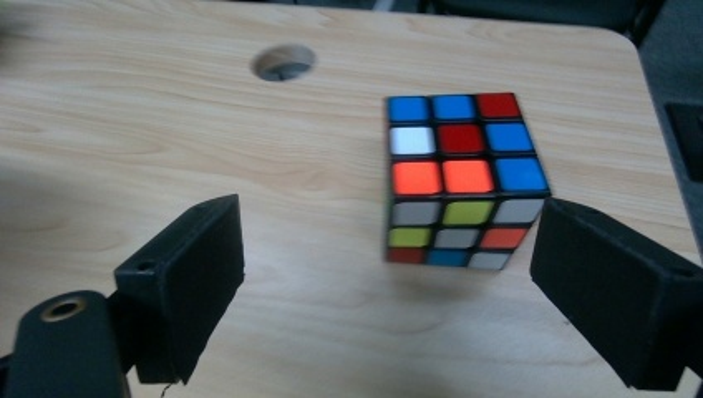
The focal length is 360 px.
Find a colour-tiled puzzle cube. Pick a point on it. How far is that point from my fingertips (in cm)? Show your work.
Where the fingertips would meet: pixel (379, 219), depth: about 11.2 cm
Colour-tiled puzzle cube: pixel (470, 186), depth: about 13.1 cm
Forward = object depth - fingertip depth = 13.1 - 11.2 = 1.9 cm
Right of the fingertips: about 3.5 cm
Down from the fingertips: about -1.1 cm
Distance = sqrt(forward^2 + right^2 + down^2) = sqrt(1.9^2 + 3.5^2 + (-1.1)^2) = 4.1 cm
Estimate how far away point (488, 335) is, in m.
0.149
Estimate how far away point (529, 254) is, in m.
0.169
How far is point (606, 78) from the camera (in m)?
0.239
